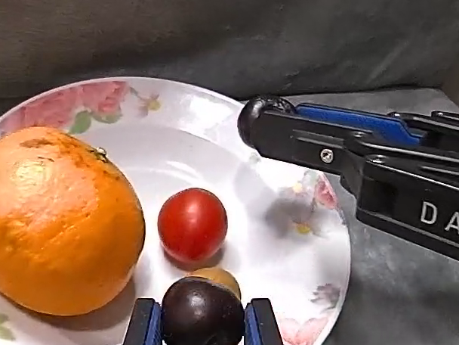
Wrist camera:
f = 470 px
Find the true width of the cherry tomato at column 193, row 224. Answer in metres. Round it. ~0.03 m
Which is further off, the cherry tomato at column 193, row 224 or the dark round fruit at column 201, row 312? the cherry tomato
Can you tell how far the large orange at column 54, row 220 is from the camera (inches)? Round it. ~6 in
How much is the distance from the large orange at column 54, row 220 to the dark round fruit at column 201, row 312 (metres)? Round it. ~0.06 m
